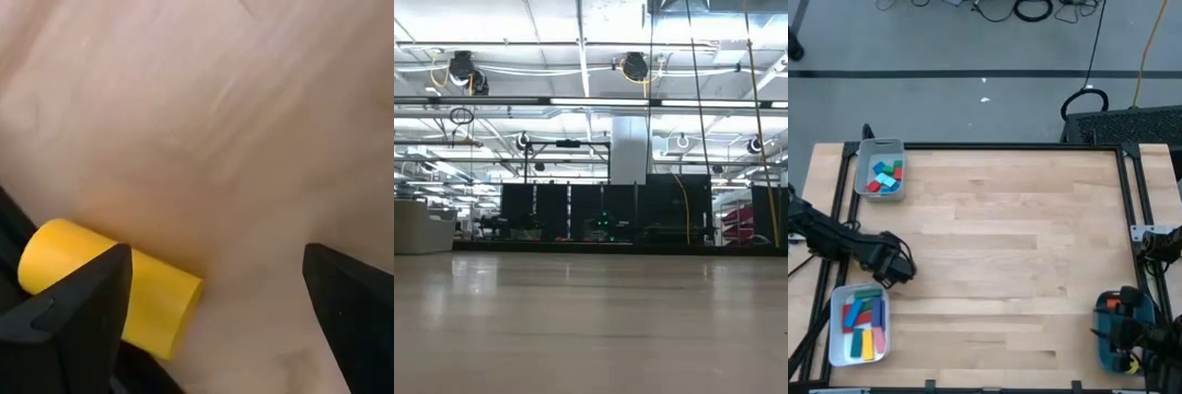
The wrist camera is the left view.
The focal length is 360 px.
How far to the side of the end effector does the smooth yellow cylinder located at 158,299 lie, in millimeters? About 18mm to the left.
